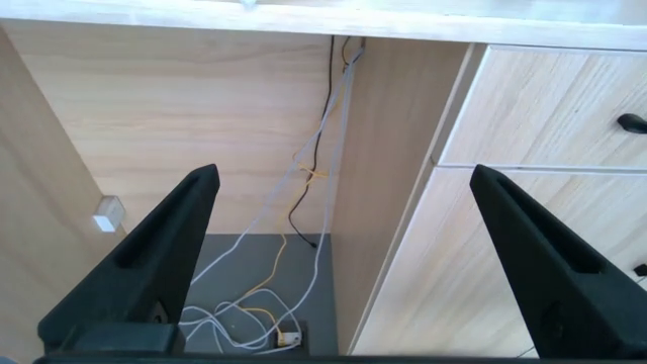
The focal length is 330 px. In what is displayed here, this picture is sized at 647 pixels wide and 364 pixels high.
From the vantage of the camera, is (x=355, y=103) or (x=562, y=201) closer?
(x=562, y=201)

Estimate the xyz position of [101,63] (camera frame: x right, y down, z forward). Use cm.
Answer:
(-46.9, -28.1, 71.8)

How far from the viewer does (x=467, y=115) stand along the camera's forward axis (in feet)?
1.005

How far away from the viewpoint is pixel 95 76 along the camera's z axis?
73.8 centimetres

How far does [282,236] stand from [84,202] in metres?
0.582

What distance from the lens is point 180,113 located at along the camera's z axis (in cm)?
81.7

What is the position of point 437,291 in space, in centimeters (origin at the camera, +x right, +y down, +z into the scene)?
(19.1, 16.0, 54.6)

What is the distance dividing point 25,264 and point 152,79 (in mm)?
497

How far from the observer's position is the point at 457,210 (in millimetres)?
400

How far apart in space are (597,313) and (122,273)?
10.6cm

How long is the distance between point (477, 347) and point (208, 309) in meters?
0.734

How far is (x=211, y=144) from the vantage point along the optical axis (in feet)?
2.911

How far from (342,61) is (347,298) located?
55.3cm

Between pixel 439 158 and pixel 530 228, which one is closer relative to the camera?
pixel 530 228

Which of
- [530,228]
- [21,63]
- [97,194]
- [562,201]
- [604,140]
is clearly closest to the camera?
[530,228]

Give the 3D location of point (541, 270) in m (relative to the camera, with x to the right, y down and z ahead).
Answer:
(0.060, 0.021, 0.090)

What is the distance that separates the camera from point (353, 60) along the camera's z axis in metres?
0.683

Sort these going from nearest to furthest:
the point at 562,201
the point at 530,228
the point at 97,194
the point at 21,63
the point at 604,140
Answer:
the point at 530,228, the point at 604,140, the point at 562,201, the point at 21,63, the point at 97,194

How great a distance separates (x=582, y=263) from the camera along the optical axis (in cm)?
8.8

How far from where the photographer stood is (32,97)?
2.418 ft

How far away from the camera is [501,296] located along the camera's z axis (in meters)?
0.568

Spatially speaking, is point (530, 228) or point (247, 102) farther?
point (247, 102)

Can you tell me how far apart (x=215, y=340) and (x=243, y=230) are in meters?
0.353
